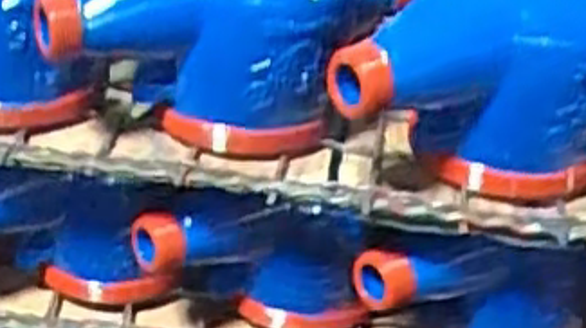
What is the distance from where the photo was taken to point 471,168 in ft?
1.325

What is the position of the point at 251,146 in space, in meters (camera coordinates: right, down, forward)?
(-0.017, -0.007, 0.407)

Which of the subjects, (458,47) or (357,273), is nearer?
(458,47)

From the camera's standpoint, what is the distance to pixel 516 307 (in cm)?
44.8

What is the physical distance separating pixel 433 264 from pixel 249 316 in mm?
95

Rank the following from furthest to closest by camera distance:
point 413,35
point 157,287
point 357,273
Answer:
point 157,287 → point 357,273 → point 413,35

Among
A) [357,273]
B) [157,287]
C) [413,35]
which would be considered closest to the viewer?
[413,35]

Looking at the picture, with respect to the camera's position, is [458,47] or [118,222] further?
[118,222]

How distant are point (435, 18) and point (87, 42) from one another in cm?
13.0

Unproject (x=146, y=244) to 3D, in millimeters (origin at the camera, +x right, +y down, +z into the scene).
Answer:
(-60, 33, 416)

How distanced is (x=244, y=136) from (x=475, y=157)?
0.090 metres

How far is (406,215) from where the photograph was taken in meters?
0.393

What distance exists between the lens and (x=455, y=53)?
1.222 feet

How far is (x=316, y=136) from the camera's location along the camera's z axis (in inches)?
16.33

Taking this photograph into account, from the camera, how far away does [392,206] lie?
393mm

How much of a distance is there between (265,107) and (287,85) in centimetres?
1.4

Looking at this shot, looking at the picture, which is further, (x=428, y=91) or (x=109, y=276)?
(x=109, y=276)

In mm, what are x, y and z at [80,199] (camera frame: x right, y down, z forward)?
(-94, 15, 442)

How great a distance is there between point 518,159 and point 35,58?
193 mm

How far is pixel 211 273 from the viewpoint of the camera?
45.7 centimetres

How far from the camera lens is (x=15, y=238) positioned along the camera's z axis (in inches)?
18.20

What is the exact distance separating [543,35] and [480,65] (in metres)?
0.026

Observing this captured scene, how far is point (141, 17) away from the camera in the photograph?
1.309 feet
